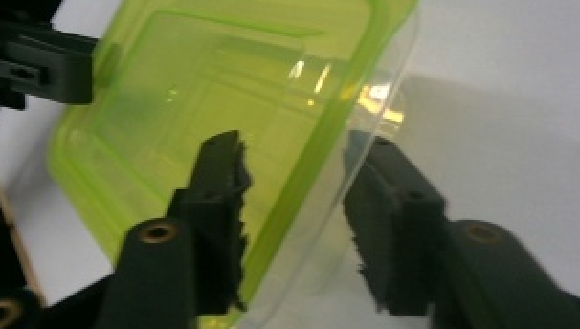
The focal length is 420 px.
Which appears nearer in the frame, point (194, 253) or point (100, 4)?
point (194, 253)

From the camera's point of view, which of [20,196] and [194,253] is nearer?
[194,253]

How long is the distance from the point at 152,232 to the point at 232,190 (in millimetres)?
17

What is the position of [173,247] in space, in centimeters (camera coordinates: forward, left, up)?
(6.6, 1.9, -1.3)

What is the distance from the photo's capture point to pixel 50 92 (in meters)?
0.180

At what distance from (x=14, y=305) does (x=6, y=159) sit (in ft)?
1.239

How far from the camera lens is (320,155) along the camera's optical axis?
0.281 ft

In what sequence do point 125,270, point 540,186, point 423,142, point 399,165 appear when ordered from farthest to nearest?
point 423,142
point 540,186
point 399,165
point 125,270

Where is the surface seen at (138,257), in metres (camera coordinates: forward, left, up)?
(0.063, 0.023, -0.014)

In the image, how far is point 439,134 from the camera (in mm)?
131

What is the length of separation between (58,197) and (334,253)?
0.732 ft

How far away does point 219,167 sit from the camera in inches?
3.38

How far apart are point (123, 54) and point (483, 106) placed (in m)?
0.152

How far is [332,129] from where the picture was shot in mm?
86

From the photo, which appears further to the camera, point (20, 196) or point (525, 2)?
point (20, 196)

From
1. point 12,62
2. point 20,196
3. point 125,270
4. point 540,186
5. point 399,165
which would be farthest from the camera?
point 20,196

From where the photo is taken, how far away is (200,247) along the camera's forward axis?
0.242 feet

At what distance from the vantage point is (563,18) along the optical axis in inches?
4.70

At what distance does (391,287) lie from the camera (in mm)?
78

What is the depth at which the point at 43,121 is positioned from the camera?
0.338 m

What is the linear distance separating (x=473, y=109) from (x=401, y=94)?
24 mm

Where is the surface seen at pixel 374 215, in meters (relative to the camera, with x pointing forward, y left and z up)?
(0.083, -0.016, -0.010)
